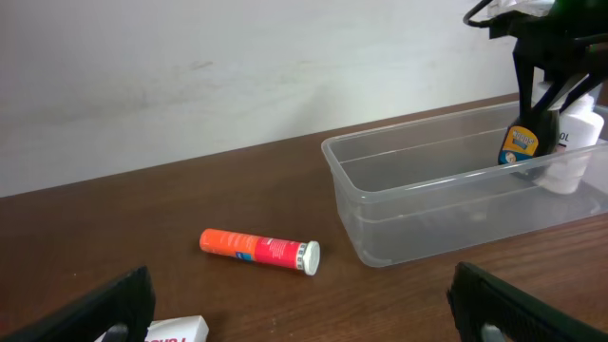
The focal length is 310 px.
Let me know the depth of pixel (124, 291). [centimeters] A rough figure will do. about 8 centimeters
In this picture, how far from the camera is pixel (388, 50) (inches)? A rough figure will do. about 24 inches
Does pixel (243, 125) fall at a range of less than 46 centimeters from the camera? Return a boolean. false
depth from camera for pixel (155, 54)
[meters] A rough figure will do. about 0.53 meters
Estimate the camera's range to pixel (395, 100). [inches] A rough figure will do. about 26 inches
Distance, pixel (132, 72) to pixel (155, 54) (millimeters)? about 52 millimeters
